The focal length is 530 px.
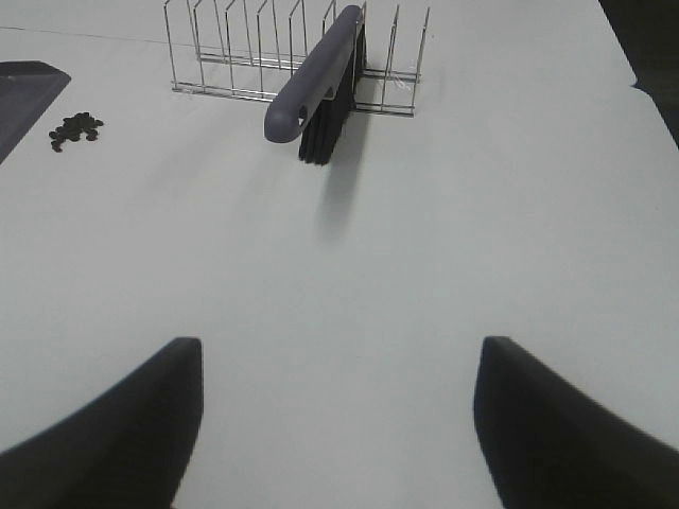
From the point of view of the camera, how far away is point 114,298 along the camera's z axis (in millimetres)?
434

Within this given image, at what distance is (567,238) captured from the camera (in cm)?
49.9

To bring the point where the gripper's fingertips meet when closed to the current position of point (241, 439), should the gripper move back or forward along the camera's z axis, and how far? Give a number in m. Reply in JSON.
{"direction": "forward", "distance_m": 0.238}

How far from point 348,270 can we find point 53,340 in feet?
0.775

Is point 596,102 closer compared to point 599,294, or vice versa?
point 599,294

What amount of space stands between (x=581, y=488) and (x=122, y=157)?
0.563 m

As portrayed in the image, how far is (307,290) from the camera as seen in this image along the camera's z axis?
446 millimetres

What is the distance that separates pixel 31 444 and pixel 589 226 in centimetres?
51.9

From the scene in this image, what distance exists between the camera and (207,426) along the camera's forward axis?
36.3 cm

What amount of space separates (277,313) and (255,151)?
0.217 metres

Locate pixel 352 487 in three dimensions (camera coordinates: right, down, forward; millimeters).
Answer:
(8, 160, 340)

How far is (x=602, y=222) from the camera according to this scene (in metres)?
0.515

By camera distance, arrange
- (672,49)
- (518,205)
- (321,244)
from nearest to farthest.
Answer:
(321,244), (518,205), (672,49)

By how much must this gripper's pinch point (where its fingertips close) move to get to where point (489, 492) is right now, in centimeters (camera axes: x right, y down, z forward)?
(9.5, 13.2, 22.0)

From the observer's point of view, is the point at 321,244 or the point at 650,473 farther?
the point at 321,244

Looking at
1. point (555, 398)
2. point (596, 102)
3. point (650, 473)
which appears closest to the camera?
point (650, 473)

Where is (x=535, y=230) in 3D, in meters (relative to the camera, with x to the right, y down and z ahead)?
(0.184, -0.005, 0.504)

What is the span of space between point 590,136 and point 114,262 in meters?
0.522

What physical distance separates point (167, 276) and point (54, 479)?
0.402 metres

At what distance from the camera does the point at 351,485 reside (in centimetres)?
34.1

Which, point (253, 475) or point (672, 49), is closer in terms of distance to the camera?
point (253, 475)

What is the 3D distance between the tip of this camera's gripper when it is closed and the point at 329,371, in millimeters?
283

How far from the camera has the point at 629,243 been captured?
1.627 feet

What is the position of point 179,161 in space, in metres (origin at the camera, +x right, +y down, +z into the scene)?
(-0.168, -0.078, 0.558)

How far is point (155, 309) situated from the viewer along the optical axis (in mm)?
428

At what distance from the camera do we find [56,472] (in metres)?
0.067

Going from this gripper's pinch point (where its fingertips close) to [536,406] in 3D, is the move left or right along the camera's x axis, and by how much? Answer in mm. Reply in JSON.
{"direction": "right", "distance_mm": 33}
